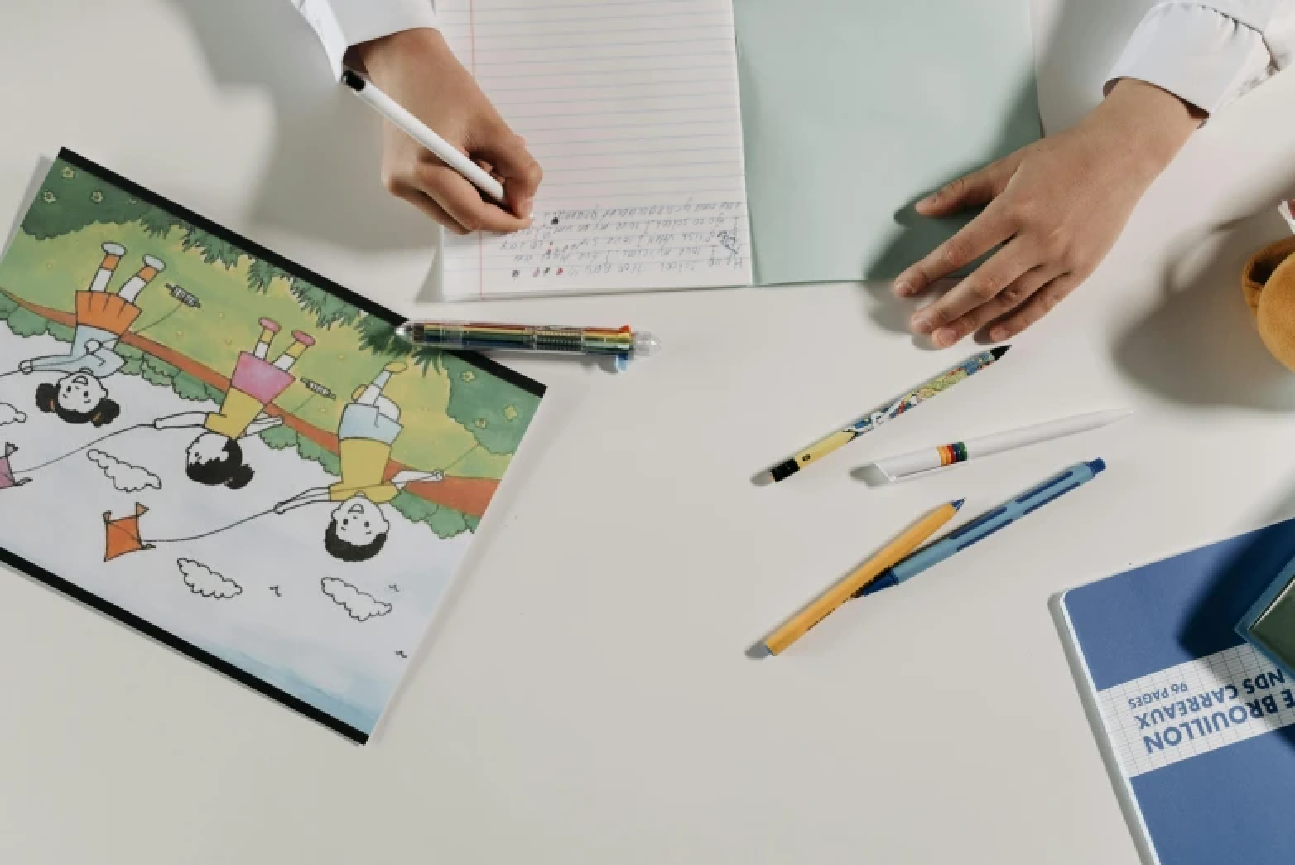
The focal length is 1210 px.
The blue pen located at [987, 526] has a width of 1.0 cm.
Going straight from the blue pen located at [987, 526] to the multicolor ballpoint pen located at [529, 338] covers 27.2 cm.
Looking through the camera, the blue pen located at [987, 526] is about 66.7 cm away.
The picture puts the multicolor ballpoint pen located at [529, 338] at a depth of 65.8 cm.
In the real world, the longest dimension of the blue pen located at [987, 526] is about 15.2 cm.
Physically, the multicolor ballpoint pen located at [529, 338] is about 14.3 cm in length.
